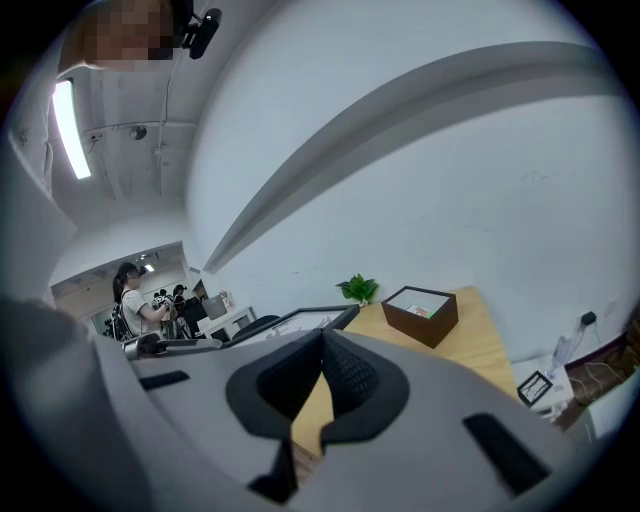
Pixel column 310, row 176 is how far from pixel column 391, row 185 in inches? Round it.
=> Looks like 16 inches.
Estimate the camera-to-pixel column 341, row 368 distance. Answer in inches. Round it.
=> I'd say 3 inches.
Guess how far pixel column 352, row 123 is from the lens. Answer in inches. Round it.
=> I'd estimate 19 inches.
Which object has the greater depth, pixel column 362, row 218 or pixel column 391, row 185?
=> Pixel column 362, row 218 is further.
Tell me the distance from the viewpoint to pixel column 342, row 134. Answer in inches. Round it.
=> The camera is 21 inches from pixel column 342, row 134.
